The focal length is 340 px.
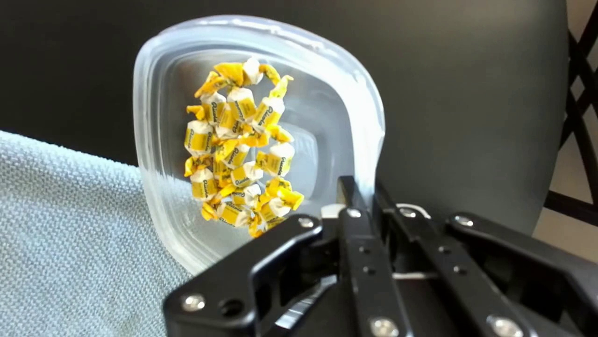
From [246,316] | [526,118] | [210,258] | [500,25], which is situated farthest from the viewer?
[526,118]

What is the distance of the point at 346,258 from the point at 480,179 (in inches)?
16.95

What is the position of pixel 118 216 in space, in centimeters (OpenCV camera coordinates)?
(-16.5, 4.3, 31.0)

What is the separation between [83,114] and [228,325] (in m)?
0.256

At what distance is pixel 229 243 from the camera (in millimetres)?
230

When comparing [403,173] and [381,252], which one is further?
[403,173]

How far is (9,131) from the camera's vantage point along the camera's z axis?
262 millimetres

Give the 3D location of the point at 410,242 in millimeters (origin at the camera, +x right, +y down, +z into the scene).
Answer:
(35, 23, 109)

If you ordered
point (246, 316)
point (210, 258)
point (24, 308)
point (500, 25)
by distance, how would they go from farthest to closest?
point (500, 25), point (24, 308), point (210, 258), point (246, 316)

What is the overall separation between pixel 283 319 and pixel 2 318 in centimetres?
33.9

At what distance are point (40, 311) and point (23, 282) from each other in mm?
34

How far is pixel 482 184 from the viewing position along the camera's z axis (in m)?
0.465

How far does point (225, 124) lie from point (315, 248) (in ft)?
0.322

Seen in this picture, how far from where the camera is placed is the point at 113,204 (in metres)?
0.304

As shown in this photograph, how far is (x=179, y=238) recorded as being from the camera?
0.227 metres

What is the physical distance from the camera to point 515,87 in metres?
0.429

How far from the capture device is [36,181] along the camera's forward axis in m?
0.276

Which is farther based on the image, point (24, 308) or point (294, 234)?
point (24, 308)

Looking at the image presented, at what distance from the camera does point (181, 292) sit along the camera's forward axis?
0.088 m

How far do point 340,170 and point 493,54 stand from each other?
31.0 cm

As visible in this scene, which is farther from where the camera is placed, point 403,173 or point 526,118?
point 526,118

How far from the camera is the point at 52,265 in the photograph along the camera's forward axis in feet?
1.001

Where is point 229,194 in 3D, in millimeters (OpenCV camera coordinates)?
(-43, 15, 206)
